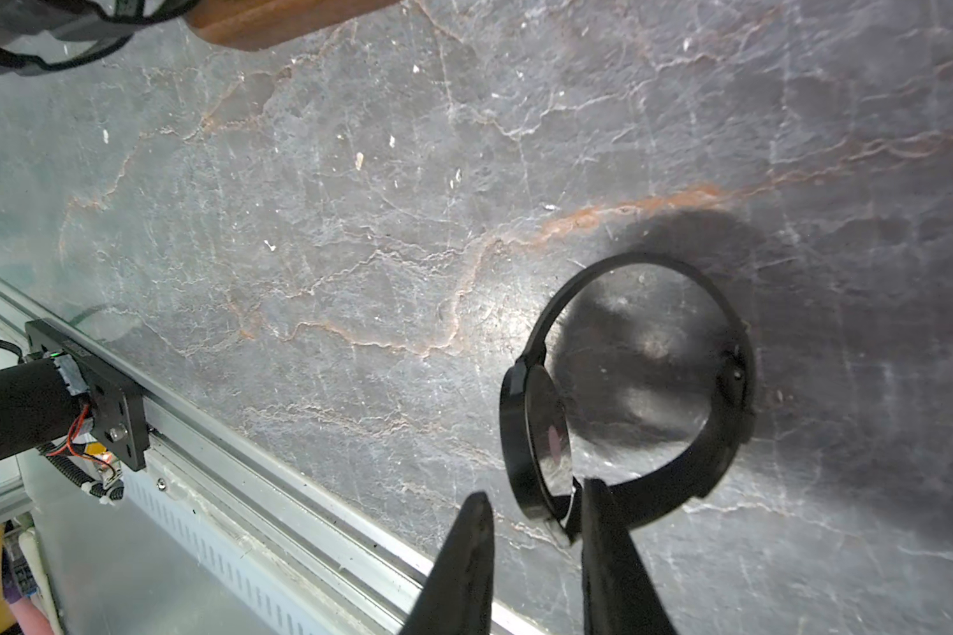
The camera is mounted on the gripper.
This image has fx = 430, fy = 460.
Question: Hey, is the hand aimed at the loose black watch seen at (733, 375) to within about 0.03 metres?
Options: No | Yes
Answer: No

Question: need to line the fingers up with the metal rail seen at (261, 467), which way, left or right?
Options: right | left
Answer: left

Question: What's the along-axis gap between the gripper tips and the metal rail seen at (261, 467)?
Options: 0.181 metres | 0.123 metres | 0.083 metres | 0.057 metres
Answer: 0.123 metres

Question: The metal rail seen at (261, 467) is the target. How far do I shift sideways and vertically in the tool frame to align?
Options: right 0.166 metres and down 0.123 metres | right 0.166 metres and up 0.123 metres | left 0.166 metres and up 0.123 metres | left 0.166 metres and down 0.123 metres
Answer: left 0.166 metres and down 0.123 metres

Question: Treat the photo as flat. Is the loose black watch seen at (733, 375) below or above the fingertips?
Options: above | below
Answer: above

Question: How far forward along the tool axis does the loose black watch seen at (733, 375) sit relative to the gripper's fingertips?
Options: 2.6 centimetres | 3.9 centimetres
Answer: 2.6 centimetres

